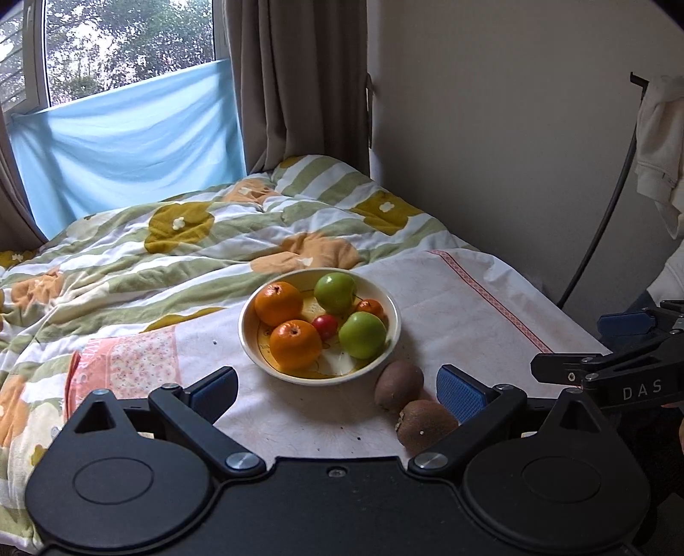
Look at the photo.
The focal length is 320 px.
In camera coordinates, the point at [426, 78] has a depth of 98.4 centimetres.
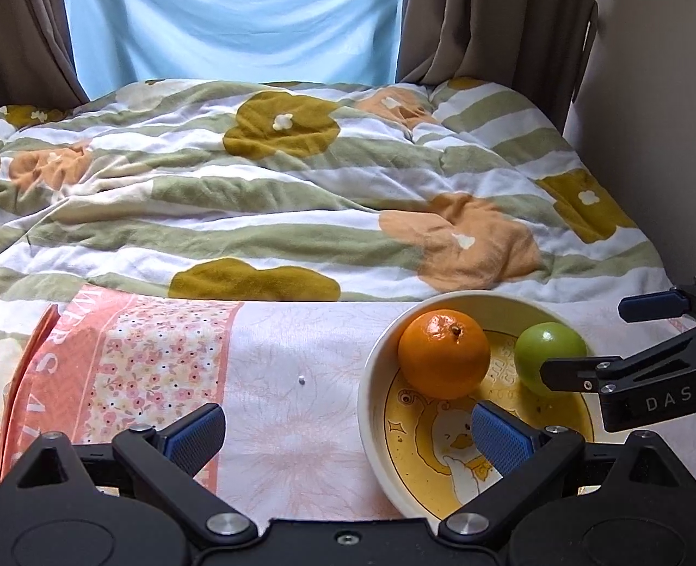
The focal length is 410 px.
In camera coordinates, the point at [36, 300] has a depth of 54.9 centimetres.
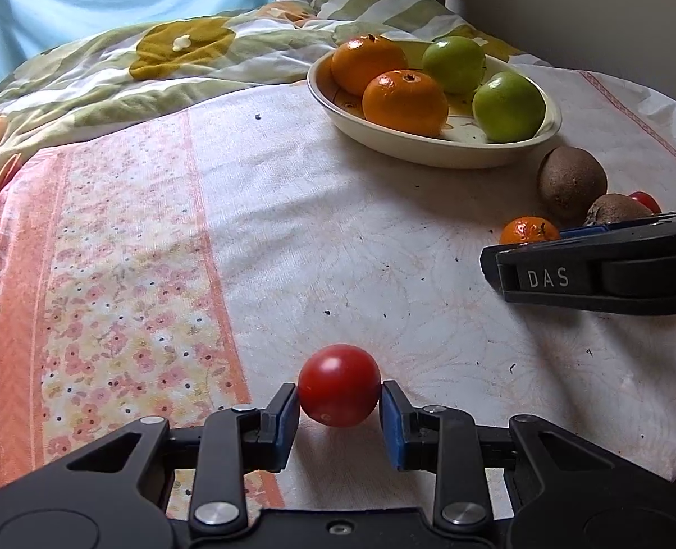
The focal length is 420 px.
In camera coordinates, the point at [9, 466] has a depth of 14.0 centimetres.
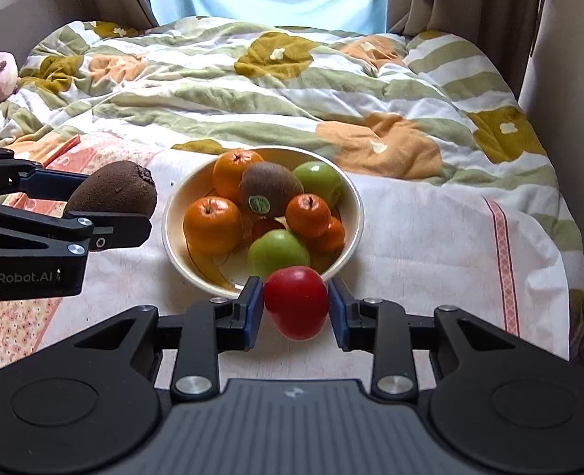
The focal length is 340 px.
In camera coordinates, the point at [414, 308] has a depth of 30.2 centimetres.
